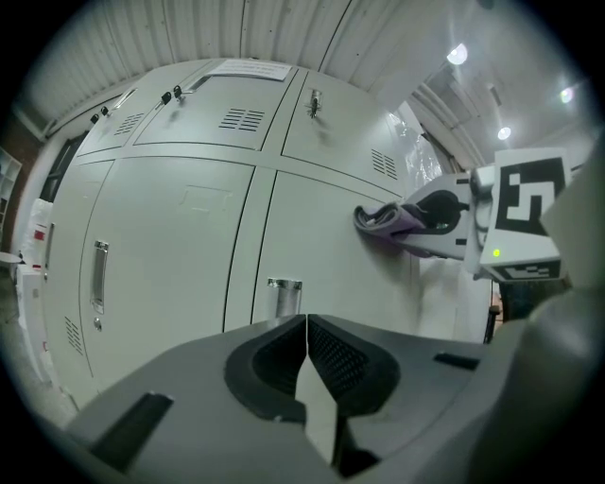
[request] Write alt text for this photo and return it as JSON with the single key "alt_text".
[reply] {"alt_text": "Fisheye view of pale lockers, with one gripper in the foreground and another on the right holding a purplish cloth against a door."}
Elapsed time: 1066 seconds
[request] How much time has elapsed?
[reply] 1066 seconds
[request] What's the distance to pixel (346, 355) from the camera position? Give it in metres. Roughly is fine. Leave out the unit.
[reply] 0.06
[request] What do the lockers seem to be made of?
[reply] They seem to be made of painted metal.
[request] Of the cloth at (388, 222) and the door at (331, 254), which lies nearer to the camera?
[reply] cloth
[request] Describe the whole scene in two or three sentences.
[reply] A wide-angle view shows a bank of pale lockers with handles, locks and vent slots in a room with ceiling lights. A gripper with dark pads fills the bottom of the view. On the right, another gripper with a black-and-white square marker holds a rolled or folded purplish cloth against a locker door.
